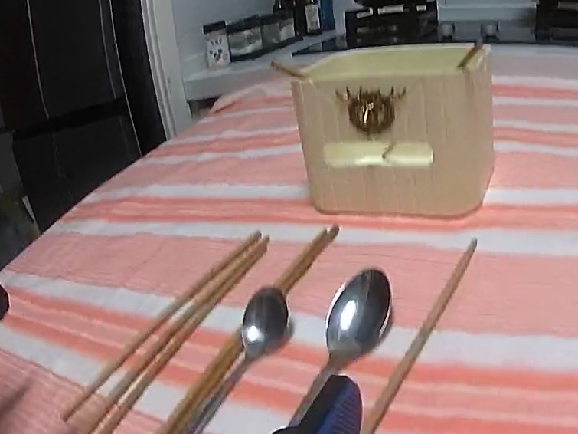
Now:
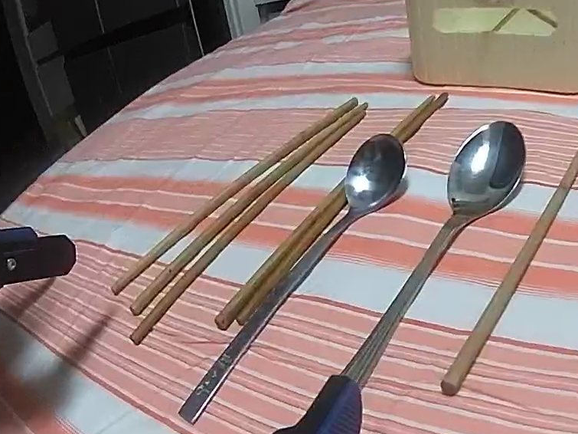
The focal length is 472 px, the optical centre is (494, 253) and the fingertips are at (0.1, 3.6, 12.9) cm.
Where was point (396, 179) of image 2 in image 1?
[281, 329]
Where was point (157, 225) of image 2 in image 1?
[94, 357]
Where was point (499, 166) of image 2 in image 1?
[365, 319]
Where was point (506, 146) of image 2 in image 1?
[372, 297]
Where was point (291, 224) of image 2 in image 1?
[201, 365]
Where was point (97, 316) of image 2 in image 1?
out of view
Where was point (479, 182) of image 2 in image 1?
[347, 336]
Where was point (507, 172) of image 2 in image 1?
[373, 324]
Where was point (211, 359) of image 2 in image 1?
out of view
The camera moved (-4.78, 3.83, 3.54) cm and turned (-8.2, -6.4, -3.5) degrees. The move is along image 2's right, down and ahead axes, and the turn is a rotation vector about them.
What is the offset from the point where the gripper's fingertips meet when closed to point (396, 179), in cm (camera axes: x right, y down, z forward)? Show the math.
Match in image 1: (281, 329)
Lens distortion: too large to triangulate
Depth ≈ 24.2 cm
Right of the camera = (x - centre x) × depth / focal length = (396 - 494) × 24.2 / 472 = -5.0 cm
Down from the camera = (y - centre y) × depth / focal length = (179 - 253) × 24.2 / 472 = -3.8 cm
From the fingertips = (right, down, depth) - fingertips = (-5.0, -3.8, 24.2) - (0.1, 3.6, 12.9) = (-5.1, -7.4, 11.3) cm
Would the fingertips close on that exact spot? no
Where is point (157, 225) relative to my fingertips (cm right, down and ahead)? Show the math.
Match in image 1: (94, 357)
Lens distortion: too large to triangulate
Depth ≈ 24.7 cm
Right of the camera ≈ -21.8 cm
Down from the camera ≈ -1.8 cm
From the fingertips = (right, down, depth) - fingertips = (-21.8, -1.8, 24.7) - (0.1, 3.6, 12.9) = (-21.9, -5.4, 11.8) cm
Would the fingertips close on that exact spot? no
